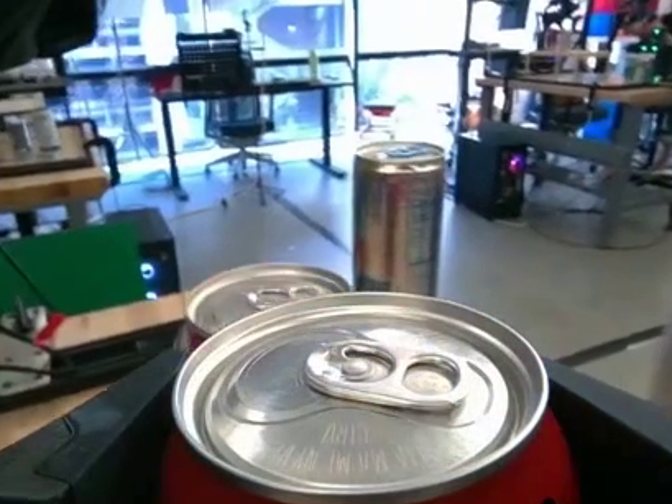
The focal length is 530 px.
From the end effector fingertips to the cola can near (370, 467) it is 4.2 cm.
Lining my fingers up with the lid near (362, 396) takes a sideways move of 0.3 cm to the left.
